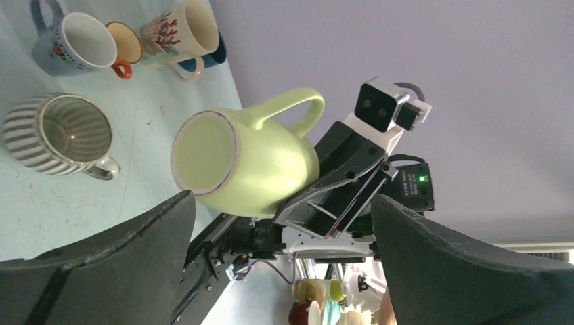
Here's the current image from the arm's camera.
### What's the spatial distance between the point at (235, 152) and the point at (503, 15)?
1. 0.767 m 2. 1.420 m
1.

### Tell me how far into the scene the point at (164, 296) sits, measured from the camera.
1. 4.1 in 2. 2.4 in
1.

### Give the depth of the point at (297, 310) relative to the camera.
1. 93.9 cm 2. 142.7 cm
1.

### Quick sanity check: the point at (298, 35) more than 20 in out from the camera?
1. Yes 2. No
1.

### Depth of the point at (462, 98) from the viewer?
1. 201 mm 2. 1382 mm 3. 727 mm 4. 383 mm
3.

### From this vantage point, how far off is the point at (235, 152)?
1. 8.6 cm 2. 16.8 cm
2.

